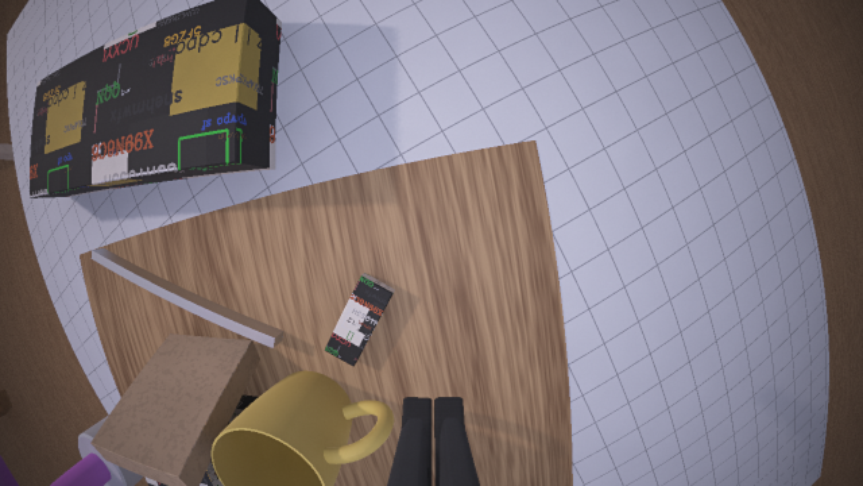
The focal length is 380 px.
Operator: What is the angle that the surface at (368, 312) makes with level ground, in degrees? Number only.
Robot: 0
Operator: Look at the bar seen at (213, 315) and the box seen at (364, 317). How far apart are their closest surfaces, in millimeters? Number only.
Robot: 35
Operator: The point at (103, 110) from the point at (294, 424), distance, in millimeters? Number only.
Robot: 254
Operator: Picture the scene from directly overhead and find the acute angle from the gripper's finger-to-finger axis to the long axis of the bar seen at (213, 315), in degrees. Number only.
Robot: 17
